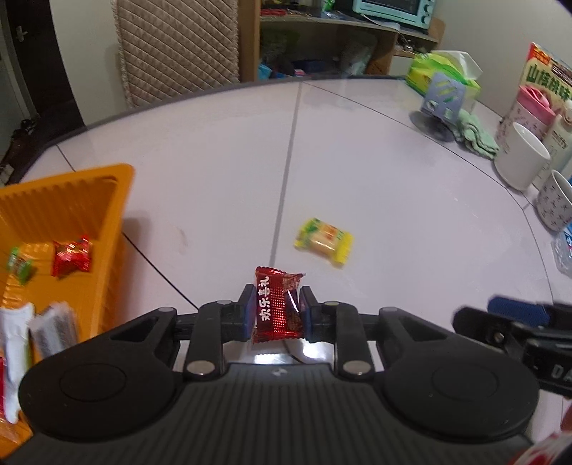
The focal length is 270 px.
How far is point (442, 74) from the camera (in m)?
0.308
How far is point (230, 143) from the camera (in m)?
0.304
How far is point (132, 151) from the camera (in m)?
0.293
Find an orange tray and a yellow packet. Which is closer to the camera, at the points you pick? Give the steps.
Orange tray: pixel (64, 207), depth ≈ 18.1 cm
Yellow packet: pixel (318, 236), depth ≈ 21.7 cm
Depths: 18.1 < 21.7
Closer to the camera: orange tray
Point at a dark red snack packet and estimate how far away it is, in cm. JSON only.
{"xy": [279, 320], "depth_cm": 14.6}
